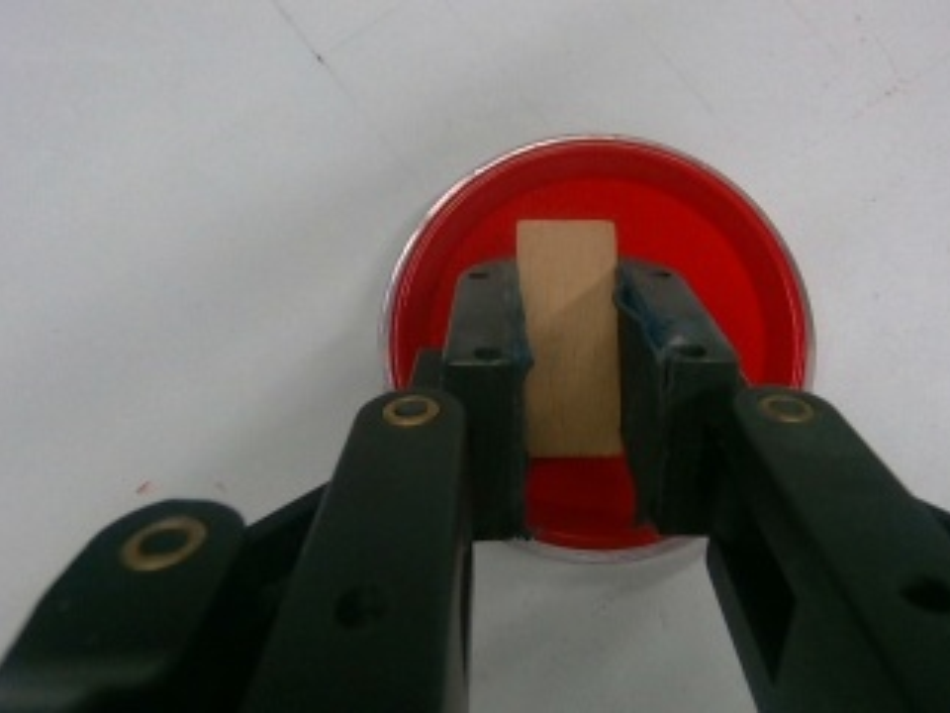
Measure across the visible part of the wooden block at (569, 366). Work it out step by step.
True size ≈ 3.8 cm
Opposite edges: (566, 220), (572, 457)
Size in the image = √((572 - 566)² + (457 - 220)²) = 237 px
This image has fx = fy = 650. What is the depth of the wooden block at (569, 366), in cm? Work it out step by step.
Depth = focal length · true size / size in the image = 650 · 3.8 / 237 = 10.4 cm
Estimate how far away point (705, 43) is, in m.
0.141
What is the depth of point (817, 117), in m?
0.139
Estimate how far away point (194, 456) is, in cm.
13.0
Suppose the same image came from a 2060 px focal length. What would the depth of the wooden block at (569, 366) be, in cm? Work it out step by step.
Depth = focal length · true size / size in the image = 2060 · 3.8 / 237 = 33.0 cm
